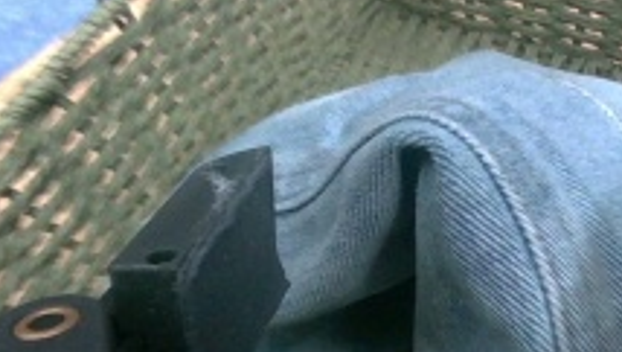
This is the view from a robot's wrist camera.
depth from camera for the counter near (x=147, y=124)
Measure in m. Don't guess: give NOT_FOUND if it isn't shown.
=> NOT_FOUND
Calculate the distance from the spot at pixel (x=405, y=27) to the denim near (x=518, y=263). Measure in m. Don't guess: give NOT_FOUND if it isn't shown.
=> 0.221 m
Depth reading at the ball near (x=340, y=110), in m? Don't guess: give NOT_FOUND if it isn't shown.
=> NOT_FOUND
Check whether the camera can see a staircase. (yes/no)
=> No
